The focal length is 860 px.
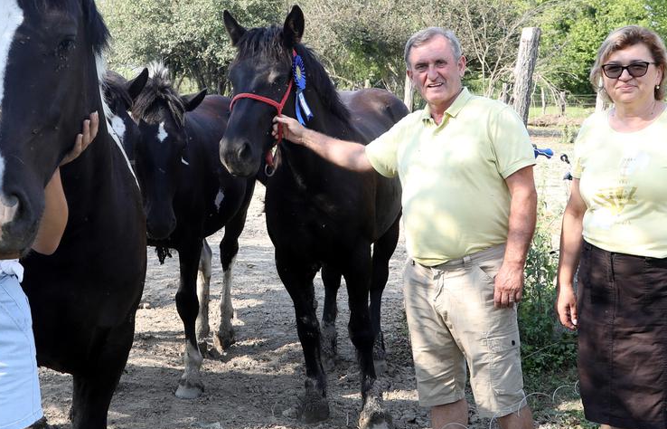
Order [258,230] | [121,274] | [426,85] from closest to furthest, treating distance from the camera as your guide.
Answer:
1. [121,274]
2. [426,85]
3. [258,230]

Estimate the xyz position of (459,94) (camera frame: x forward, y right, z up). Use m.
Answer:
(3.92, 0.56, 0.53)

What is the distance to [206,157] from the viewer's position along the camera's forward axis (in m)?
6.56

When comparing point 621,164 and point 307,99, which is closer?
point 621,164

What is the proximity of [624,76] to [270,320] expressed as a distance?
4.83 m

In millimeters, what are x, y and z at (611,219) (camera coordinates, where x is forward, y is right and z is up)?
(3426, 1089, -23)

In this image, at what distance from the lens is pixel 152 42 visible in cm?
3137

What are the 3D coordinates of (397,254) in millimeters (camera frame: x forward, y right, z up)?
(10230, 748, -484)

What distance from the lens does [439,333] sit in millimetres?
4028

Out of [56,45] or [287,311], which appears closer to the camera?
[56,45]

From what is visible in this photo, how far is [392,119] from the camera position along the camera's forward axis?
7097 mm

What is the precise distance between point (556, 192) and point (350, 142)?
9636mm

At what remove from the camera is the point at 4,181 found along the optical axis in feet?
6.79

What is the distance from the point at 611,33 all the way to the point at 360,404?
3.08 meters

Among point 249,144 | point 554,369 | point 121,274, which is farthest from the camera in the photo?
point 554,369

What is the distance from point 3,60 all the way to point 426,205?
2131 millimetres

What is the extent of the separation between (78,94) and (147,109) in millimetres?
3707

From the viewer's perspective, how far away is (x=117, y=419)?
5293 millimetres

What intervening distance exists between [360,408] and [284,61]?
2242 mm

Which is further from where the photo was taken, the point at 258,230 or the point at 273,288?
the point at 258,230

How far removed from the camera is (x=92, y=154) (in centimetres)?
299

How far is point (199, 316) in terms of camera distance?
6.84 meters

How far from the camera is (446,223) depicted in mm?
3836
